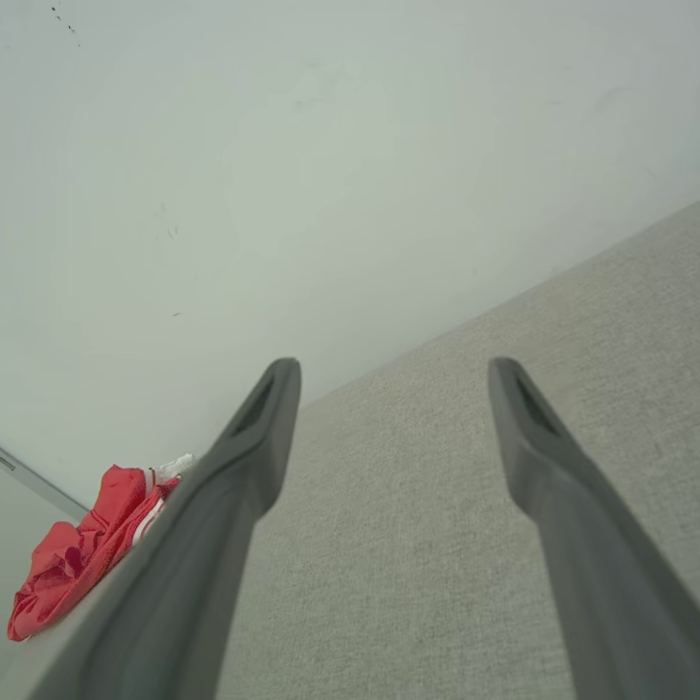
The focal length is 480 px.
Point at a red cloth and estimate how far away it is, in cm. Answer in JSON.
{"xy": [79, 552], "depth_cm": 53.9}
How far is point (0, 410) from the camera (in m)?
0.927
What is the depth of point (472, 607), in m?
0.227
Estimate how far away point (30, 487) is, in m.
1.005
